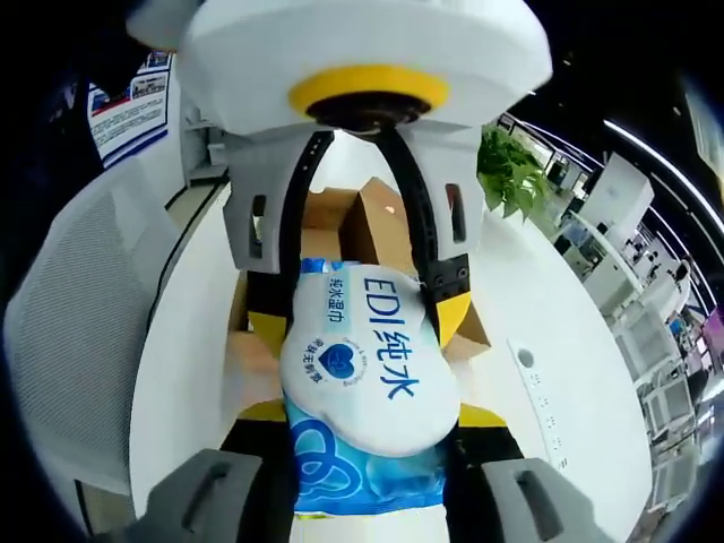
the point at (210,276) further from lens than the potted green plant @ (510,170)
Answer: No.
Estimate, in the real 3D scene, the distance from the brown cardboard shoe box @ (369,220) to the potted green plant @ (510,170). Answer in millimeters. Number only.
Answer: 405
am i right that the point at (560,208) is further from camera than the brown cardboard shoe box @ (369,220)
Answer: Yes.
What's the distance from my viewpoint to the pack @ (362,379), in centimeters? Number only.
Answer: 8.6
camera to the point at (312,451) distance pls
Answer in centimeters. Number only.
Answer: 6.9
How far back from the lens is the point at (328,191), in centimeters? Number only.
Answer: 38.6
